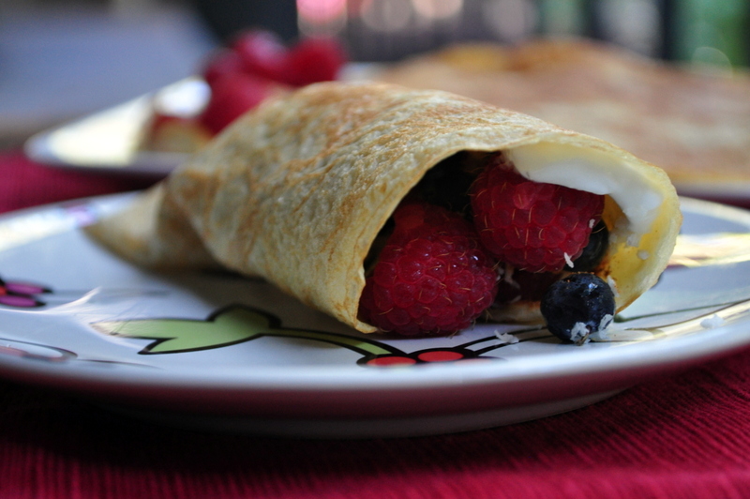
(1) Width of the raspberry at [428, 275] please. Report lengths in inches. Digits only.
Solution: 0.9
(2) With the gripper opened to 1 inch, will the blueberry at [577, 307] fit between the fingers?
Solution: Yes
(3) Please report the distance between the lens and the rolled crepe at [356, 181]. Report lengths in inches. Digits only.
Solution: 8.0
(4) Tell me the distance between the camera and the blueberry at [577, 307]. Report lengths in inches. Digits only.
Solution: 7.6
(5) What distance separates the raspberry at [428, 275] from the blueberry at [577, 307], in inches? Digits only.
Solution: 1.0
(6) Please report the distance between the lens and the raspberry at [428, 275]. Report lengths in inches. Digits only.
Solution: 7.9
